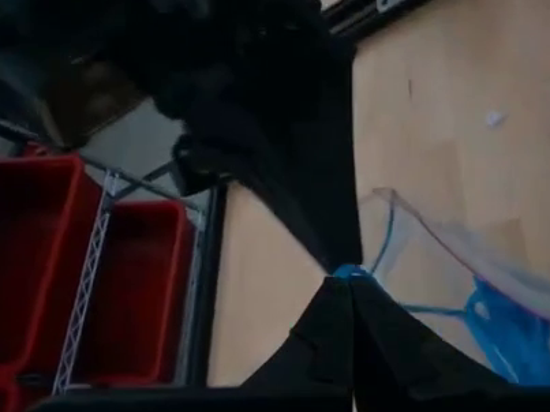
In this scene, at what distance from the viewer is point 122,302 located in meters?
1.402

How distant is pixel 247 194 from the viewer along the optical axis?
2.054 ft

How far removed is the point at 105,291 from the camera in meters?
1.322

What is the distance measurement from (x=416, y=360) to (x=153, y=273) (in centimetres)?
150.9

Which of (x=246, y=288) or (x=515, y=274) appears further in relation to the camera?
(x=246, y=288)

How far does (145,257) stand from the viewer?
4.982 feet

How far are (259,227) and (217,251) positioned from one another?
0.080m

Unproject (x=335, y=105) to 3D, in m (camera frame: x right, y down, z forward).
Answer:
(0.022, -0.036, 0.159)

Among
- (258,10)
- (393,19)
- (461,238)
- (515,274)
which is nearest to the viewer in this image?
(258,10)

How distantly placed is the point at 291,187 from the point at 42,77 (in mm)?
83

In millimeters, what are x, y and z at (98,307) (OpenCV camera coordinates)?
(-494, 289, 1285)

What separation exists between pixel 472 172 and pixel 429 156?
5.3 cm

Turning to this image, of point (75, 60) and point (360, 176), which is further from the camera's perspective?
point (360, 176)

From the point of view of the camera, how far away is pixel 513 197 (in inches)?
14.05

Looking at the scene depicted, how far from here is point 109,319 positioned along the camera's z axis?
1.352 metres

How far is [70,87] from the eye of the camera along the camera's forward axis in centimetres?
15.1

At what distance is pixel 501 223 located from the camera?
35.7cm
